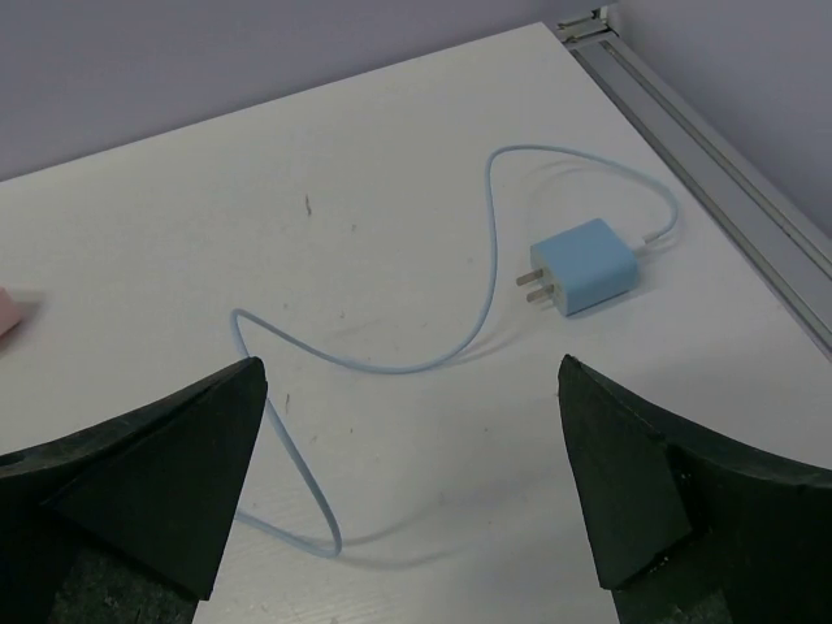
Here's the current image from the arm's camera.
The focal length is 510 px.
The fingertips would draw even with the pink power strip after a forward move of 14 cm.
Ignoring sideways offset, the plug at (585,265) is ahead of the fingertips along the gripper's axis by 11 cm.
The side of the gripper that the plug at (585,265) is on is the right.
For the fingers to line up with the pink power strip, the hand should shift 29 cm left.
